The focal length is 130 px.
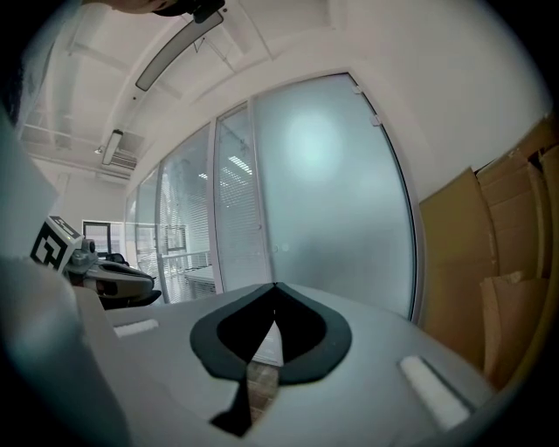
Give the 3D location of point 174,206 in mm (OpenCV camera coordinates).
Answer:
(-1115, -141, 1205)

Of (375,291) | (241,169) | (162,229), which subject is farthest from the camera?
(162,229)

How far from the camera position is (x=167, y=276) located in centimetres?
125.6

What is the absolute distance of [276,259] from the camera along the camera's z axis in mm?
783

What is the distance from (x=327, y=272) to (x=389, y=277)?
1.155ft

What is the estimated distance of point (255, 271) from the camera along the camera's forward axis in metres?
0.827

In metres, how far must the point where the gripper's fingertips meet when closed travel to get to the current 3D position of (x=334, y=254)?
0.660

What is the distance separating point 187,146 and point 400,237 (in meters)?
2.011

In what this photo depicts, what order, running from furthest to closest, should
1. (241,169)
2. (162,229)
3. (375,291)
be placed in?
(162,229)
(241,169)
(375,291)

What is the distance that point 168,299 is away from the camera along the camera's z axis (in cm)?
127.4

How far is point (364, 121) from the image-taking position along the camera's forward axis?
0.632 m

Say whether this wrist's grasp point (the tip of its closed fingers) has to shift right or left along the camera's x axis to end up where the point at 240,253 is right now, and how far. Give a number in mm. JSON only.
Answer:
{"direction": "left", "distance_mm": 249}

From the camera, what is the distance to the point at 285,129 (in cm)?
81.5

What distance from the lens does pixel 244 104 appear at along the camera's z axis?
95.4 cm

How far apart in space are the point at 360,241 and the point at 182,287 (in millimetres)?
1656

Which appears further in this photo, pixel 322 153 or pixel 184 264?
pixel 184 264

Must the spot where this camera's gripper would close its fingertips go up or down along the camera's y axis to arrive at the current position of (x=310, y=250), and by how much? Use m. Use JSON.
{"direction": "down", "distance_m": 0.118}

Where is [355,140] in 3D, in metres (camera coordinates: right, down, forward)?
(0.464, -0.478, 0.655)

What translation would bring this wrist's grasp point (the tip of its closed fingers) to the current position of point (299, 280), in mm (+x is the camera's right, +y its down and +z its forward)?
(132, 305, 619)

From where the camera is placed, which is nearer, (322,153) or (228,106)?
(322,153)

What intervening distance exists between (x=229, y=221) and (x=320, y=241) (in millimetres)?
633

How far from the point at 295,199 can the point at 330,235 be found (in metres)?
0.284

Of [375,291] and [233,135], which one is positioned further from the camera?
[233,135]

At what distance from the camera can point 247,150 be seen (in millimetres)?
896

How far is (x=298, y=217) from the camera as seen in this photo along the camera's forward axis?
0.752 metres

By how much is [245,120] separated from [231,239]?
97.6cm

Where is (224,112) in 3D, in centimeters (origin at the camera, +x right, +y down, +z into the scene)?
(-52.1, -104.3, 101.7)
